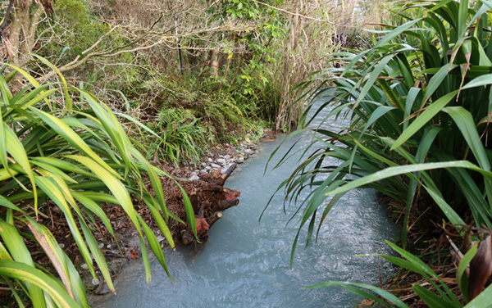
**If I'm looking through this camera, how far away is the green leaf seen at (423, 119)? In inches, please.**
82.3 inches

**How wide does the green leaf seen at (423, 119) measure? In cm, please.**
6.2 centimetres

